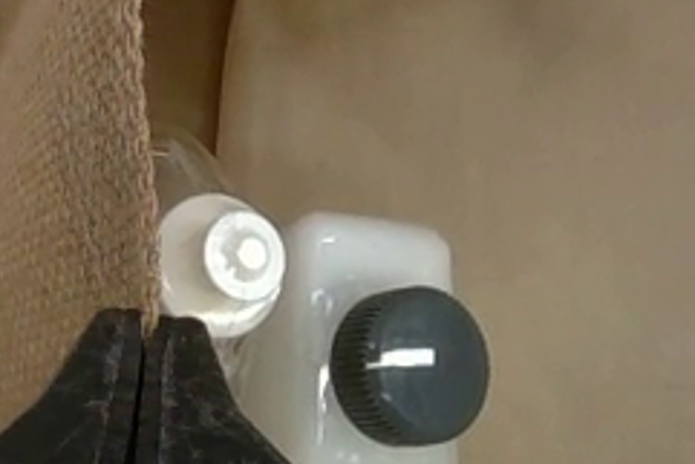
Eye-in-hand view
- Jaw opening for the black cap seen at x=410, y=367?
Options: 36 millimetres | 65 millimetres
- 36 millimetres
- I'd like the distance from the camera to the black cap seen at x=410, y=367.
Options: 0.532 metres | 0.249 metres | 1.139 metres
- 0.249 metres
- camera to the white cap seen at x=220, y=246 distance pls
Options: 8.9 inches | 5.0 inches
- 8.9 inches
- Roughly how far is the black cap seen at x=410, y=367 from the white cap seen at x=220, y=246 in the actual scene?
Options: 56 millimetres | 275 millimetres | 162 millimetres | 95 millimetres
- 56 millimetres
